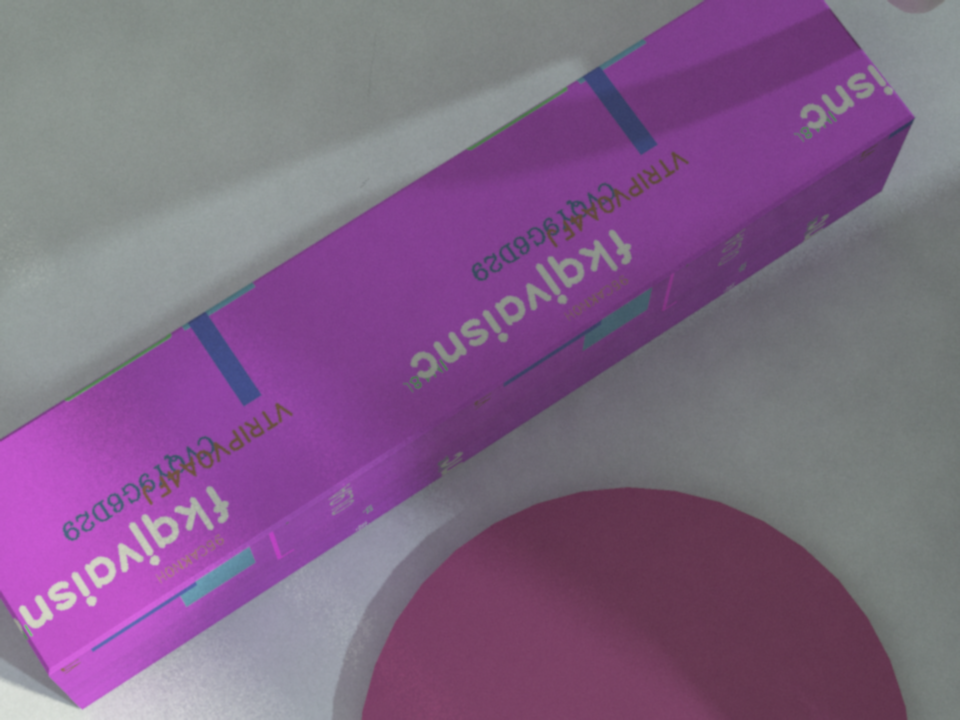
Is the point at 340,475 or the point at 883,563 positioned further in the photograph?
the point at 883,563

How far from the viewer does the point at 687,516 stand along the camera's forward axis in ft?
1.538

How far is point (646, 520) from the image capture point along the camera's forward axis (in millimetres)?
468

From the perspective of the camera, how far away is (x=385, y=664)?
46.0 cm

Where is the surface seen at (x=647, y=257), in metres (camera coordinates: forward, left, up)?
(0.446, -0.031, 0.019)

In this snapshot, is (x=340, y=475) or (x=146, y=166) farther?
(x=146, y=166)

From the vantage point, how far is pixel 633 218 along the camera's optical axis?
0.448m

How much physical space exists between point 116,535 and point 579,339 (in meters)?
0.091

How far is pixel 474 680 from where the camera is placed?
0.459 metres

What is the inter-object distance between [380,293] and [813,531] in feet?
0.323

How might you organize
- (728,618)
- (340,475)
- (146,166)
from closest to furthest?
(340,475)
(728,618)
(146,166)

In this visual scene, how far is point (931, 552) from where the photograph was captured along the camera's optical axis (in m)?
0.471

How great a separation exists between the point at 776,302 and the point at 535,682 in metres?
0.091

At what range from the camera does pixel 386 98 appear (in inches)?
19.61

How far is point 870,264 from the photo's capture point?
48.8cm

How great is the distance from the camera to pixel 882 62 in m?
0.501

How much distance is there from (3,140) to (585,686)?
162 mm

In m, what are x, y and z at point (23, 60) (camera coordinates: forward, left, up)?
(0.500, 0.094, 0.061)

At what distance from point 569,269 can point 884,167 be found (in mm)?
72

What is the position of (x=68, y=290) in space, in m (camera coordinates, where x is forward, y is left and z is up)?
(0.486, 0.082, 0.014)

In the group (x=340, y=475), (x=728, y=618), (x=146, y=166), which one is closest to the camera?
(x=340, y=475)
